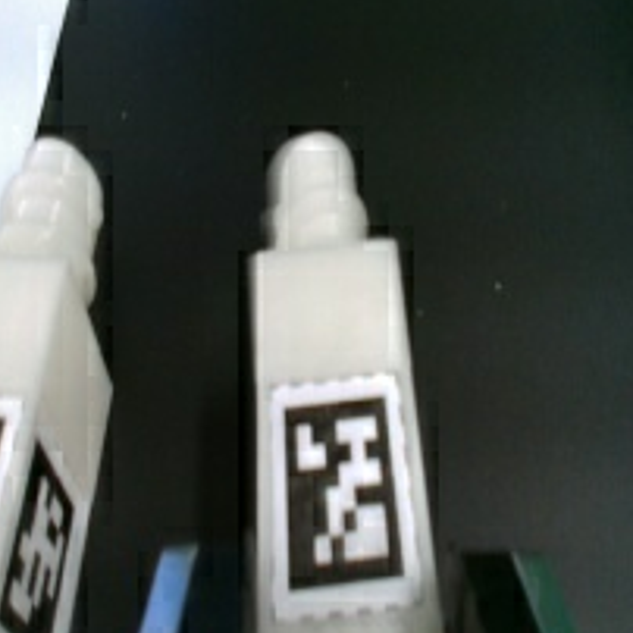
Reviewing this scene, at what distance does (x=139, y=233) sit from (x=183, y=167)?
1.8 cm

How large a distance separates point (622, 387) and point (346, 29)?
4.24 inches

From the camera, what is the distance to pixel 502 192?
0.492 ft

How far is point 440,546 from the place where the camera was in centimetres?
11.1

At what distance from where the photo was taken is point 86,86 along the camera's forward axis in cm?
16.3

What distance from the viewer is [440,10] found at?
18.2 centimetres

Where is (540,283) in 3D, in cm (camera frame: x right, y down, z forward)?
(6.2, -0.5, 13.8)

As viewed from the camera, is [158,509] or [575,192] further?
[575,192]

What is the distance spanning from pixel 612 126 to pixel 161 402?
0.148 meters

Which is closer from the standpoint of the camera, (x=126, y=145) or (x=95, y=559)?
(x=95, y=559)

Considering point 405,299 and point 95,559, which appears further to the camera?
point 405,299

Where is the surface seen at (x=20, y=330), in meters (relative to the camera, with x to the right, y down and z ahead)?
(-0.053, 0.001, 0.089)

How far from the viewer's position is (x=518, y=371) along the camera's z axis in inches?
5.04

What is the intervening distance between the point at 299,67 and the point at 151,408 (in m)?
0.084

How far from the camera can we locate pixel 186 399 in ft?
0.404

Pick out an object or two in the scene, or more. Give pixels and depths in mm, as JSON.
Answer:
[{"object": "white leg", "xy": [333, 383], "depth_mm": 80}]

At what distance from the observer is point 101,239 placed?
14.0 cm

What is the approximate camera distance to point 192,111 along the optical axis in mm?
160
